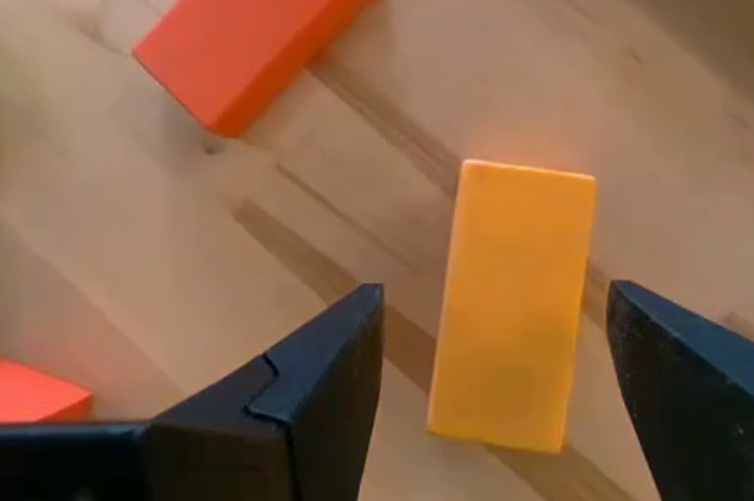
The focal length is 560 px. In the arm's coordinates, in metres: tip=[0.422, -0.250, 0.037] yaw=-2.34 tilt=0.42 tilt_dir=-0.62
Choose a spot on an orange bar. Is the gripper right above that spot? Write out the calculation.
Orange bar: at (511, 303)
Going straight down, the gripper lands at: (499, 297)
Offset right in the picture ≈ 0.003 m
Offset up in the picture ≈ -0.001 m
Picture right, in the arm's axes = (cos(yaw), sin(yaw)) = (cos(-2.34), sin(-2.34)) = (-0.696, -0.718)
Picture up, in the arm's axes = (-sin(yaw), cos(yaw)) = (0.718, -0.696)
Move = offset right × picture right + offset up × picture up = 0.003 × (-0.696, -0.718) + (-0.001) × (0.718, -0.696) = (-0.003, -0.001) m
Goal = tip + move = (0.422, -0.250) + (-0.003, -0.001) = (0.419, -0.251) m
Length of the move = √((-0.003)² + (-0.001)²) = 0.003 m
Lined up (within 0.02 m)? 0.003 < 0.02, so yes
